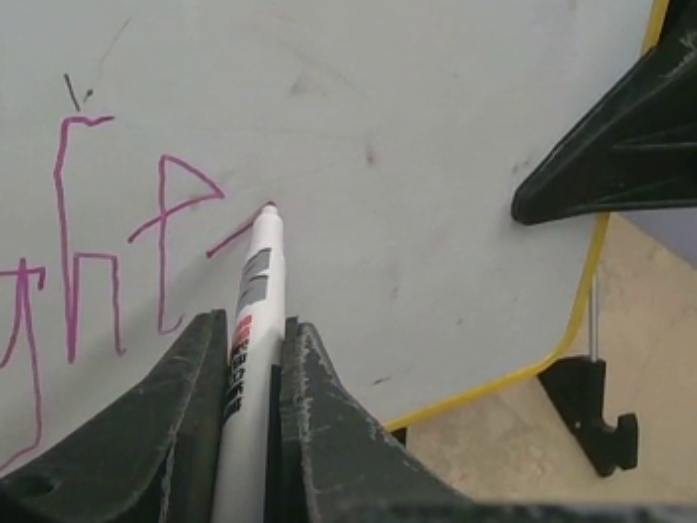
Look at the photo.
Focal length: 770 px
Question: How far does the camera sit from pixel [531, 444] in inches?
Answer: 18.1

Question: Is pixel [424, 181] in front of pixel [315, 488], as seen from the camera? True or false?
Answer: False

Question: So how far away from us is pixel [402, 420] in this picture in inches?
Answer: 11.6

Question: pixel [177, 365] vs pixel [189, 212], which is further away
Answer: pixel [189, 212]

